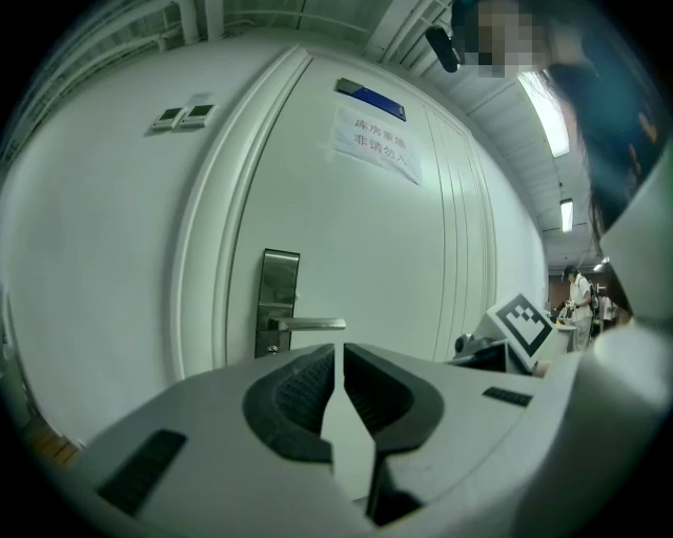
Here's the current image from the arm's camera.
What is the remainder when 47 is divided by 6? The remainder is 5.
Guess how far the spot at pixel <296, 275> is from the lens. About 31 centimeters.
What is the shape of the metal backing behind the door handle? The metal backing is an elongated rectangle.
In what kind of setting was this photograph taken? The photograph was taken indoors, in front of a closed door in a white wall.
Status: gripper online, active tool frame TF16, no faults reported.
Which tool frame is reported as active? Tool frame TF16.
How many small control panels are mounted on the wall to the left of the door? There are two small control panels on the wall.
